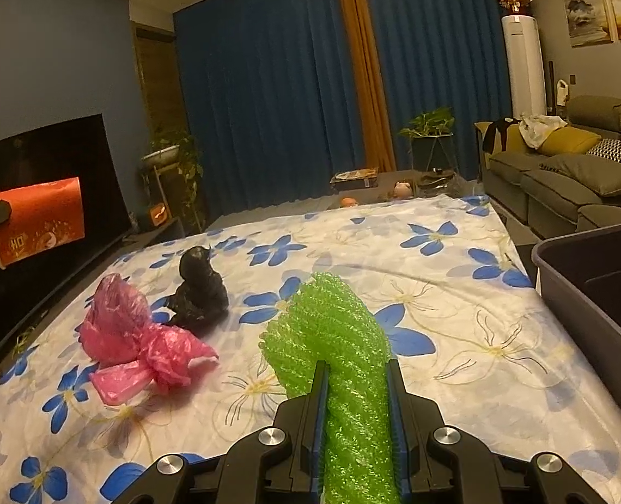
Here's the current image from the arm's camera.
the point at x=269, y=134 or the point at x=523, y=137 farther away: the point at x=269, y=134
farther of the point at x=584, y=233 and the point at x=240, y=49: the point at x=240, y=49
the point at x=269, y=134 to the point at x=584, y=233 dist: 323 centimetres
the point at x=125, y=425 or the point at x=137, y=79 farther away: the point at x=137, y=79
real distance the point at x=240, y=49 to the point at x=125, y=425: 348 centimetres
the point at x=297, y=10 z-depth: 267 centimetres
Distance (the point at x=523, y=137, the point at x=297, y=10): 237 centimetres
